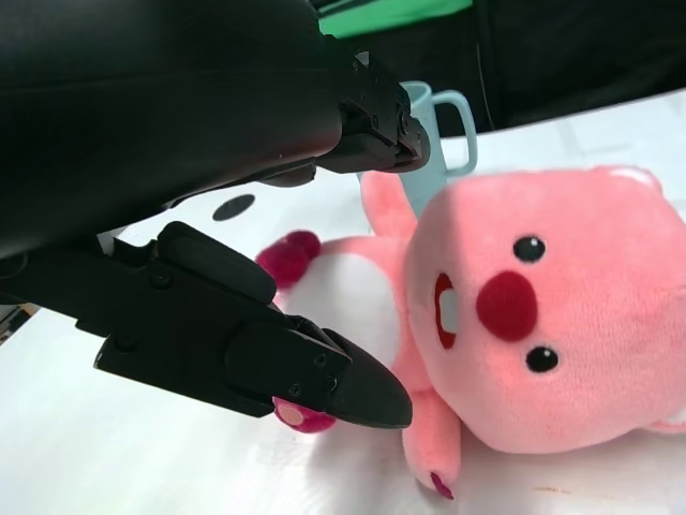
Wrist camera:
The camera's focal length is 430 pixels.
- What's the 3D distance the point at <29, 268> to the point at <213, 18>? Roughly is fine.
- 5 centimetres
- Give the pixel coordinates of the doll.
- <557, 323>
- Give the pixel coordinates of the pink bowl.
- I don't see a pink bowl.
